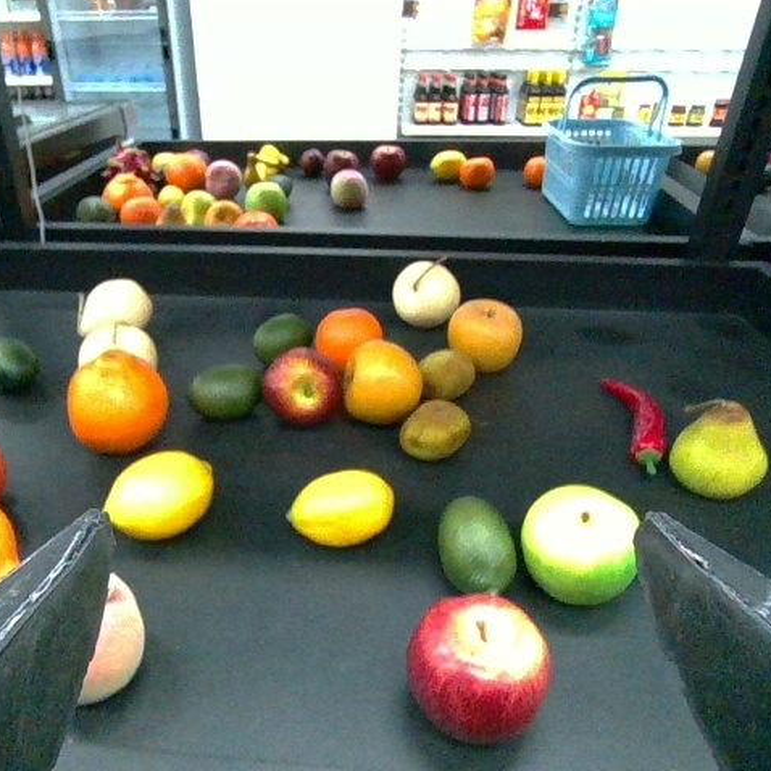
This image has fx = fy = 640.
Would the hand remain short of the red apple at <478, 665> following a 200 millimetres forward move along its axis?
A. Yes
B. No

B. No

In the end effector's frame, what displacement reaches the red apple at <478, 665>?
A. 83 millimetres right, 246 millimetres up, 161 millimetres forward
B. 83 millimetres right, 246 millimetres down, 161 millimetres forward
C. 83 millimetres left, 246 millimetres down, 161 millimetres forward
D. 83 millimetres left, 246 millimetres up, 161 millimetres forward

B. 83 millimetres right, 246 millimetres down, 161 millimetres forward

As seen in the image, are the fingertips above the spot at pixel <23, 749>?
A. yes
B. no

A. yes

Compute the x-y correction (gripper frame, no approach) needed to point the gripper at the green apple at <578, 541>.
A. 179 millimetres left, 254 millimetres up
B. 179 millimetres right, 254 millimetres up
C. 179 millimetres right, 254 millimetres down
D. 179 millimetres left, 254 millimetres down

C. 179 millimetres right, 254 millimetres down

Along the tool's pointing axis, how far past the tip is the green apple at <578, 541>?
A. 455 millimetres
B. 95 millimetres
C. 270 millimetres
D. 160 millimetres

C. 270 millimetres

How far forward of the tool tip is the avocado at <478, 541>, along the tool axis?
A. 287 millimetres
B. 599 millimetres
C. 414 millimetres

A. 287 millimetres

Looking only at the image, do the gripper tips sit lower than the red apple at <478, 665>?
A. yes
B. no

B. no

